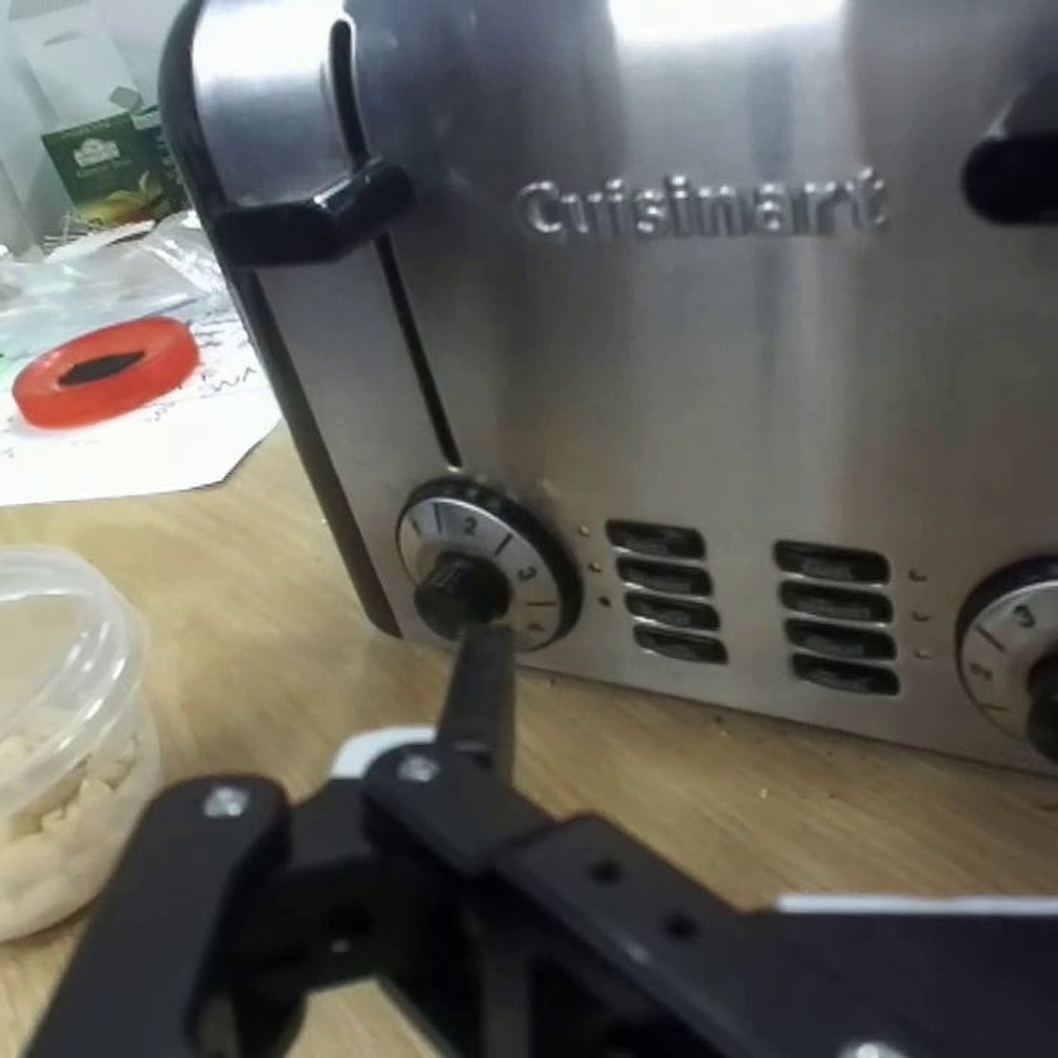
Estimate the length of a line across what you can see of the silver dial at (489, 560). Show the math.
Physical span ≈ 4.6 cm
Endpoints: (406, 508), (572, 613)
Span in pixels = sqrt((572 - 406)^2 + (613 - 508)^2) = 196 px
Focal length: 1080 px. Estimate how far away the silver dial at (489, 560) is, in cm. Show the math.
Depth = focal length * physical span / span in pixels = 1080 * 4.6 / 196 = 25.3 cm
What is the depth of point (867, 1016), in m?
0.073
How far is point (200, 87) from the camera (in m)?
0.220
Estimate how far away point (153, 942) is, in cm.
8.8
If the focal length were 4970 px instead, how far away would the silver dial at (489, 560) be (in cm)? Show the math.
Depth = focal length * physical span / span in pixels = 4970 * 4.6 / 196 = 116.6 cm
